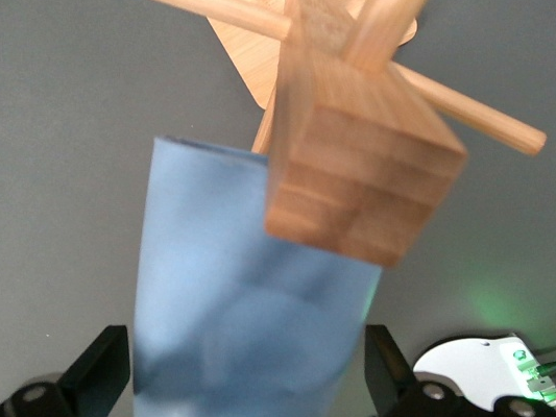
(1) Tell me the distance between the surface at (412,211) and the surface at (300,46). (Unit: cm)
Solution: 4.8 centimeters
(2) Tell me the distance between the surface at (246,290) and the surface at (172,225). (Unit: cm)
Solution: 2.5 centimeters
(3) Tell me the distance between the surface at (292,172) and the surface at (266,206). (Unit: cm)
Solution: 1.1 centimeters
